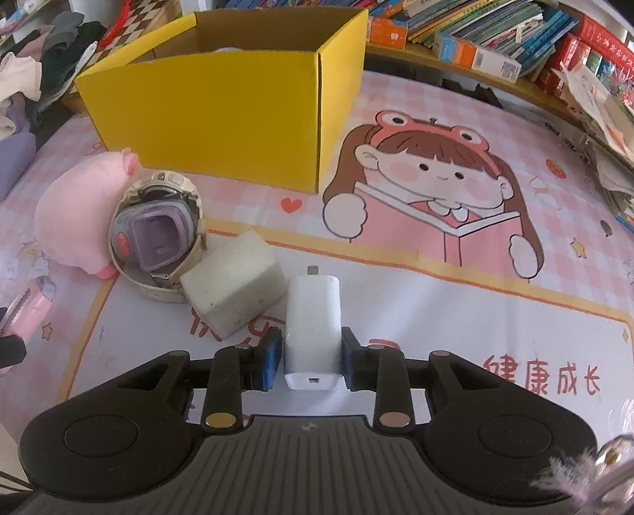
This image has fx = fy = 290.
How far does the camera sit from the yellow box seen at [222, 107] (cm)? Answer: 18.3 cm from the camera.
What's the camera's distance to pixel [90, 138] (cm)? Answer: Somewhere near 31.4 cm.
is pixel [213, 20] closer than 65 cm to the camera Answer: yes
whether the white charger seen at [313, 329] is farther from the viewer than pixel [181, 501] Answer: yes
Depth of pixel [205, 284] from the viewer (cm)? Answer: Depth: 14.9 cm.
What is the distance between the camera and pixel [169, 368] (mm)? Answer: Looks like 77 mm.
